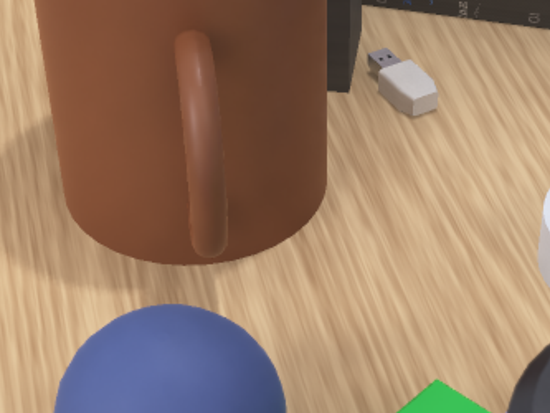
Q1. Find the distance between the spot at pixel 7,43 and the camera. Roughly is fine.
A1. 546 mm

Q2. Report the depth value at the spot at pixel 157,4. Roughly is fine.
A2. 391 mm

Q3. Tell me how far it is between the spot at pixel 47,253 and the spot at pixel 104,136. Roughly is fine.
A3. 50 mm

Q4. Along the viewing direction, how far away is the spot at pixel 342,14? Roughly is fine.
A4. 498 mm

